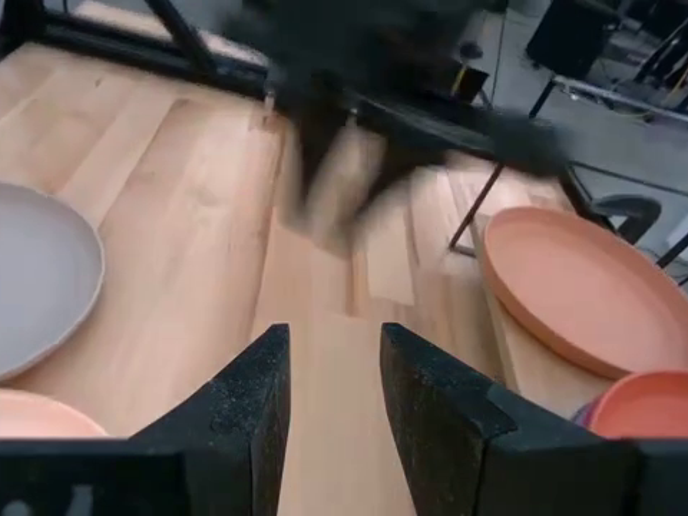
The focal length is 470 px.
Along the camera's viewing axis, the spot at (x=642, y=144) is 3.37 meters out.
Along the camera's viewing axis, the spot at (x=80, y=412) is 0.25 meters out.
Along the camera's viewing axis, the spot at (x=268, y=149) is 0.51 meters out.
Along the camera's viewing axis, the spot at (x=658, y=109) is 3.77 meters out.
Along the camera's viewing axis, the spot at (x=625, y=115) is 3.72 meters out.
